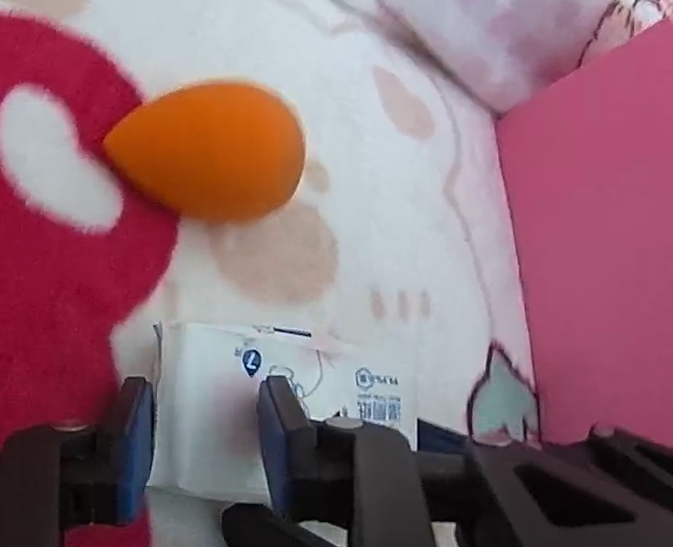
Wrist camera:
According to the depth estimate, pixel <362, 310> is twenty-three centimetres from the camera.
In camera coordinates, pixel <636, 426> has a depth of twenty-four centimetres.
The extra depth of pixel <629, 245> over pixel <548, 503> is seventeen centimetres.
